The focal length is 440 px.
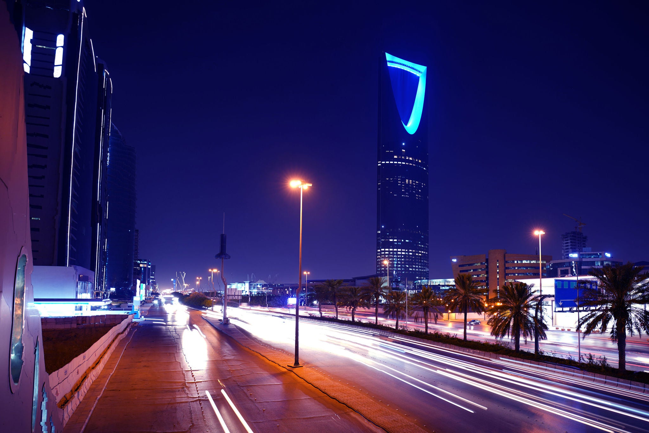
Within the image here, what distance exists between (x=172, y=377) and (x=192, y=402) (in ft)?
17.5

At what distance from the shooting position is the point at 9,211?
5656mm

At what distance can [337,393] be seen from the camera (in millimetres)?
17938

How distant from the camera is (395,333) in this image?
43.3 meters

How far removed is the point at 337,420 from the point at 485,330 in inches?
1866

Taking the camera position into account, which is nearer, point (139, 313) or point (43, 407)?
point (43, 407)

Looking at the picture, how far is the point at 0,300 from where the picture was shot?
5.12 metres

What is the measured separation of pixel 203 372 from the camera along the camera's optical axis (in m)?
22.8

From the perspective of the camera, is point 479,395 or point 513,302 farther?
point 513,302

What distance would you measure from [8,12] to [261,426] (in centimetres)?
1252

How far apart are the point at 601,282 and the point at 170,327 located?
43801 mm

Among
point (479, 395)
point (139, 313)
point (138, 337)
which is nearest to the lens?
point (479, 395)

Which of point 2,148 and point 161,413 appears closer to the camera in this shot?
point 2,148

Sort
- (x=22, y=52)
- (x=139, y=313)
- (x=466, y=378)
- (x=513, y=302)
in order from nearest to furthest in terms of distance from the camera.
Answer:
(x=22, y=52) < (x=466, y=378) < (x=513, y=302) < (x=139, y=313)

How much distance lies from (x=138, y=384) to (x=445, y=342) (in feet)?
78.3

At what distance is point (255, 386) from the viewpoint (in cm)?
1939

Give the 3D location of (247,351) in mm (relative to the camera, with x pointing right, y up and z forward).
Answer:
(-5449, -9572, 30938)

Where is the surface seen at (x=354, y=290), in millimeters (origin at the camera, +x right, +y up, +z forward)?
(4002, -9868, 58312)

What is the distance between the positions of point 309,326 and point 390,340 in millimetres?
18252

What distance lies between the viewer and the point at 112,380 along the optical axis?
67.9ft

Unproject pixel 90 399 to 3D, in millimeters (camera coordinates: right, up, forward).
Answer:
(-8955, -7006, 16719)

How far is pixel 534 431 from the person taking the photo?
13484 mm

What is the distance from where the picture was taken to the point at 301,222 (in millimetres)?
28109
